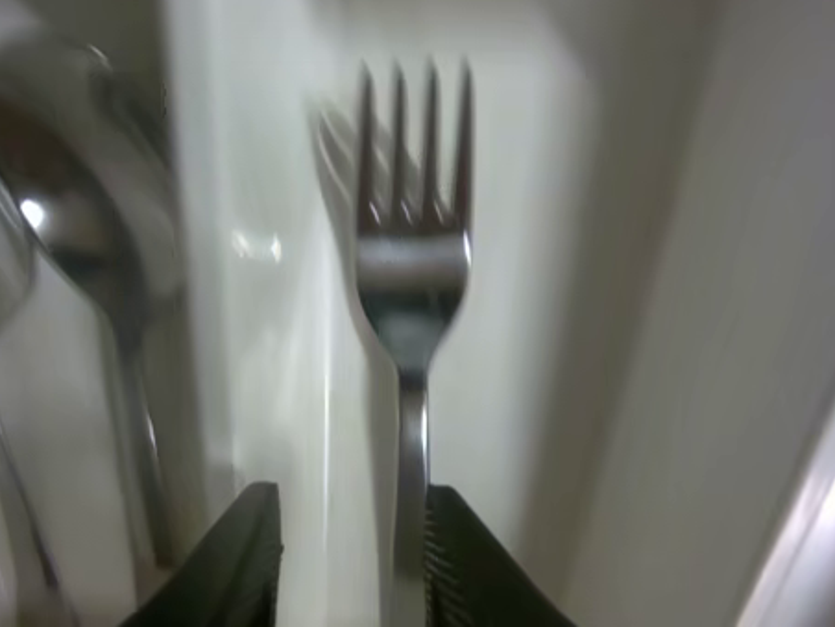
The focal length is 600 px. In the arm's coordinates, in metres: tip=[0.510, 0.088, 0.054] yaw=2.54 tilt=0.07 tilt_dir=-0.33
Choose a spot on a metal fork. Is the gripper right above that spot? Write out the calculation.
Metal fork: pixel (412, 232)
Going straight down, the gripper lands at: (360, 328)
Offset right in the image ~ 0.012 m
Offset up in the image ~ 0.027 m
Image right, in the arm's axes = (cos(yaw), sin(yaw)) = (cos(2.54), sin(2.54)) = (-0.824, 0.566)
Image up, in the arm's axes = (-sin(yaw), cos(yaw)) = (-0.566, -0.824)
Move = offset right * image right + offset up * image up = 0.012 * (-0.824, 0.566) + 0.027 * (-0.566, -0.824) = (-0.025, -0.015) m
Goal = tip + move = (0.510, 0.088) + (-0.025, -0.015) = (0.485, 0.073) m
Length of the move = sqrt((-0.025)**2 + (-0.015)**2) = 0.029 m
Lined up (within 0.02 m)? 0.029 >= 0.02, so no
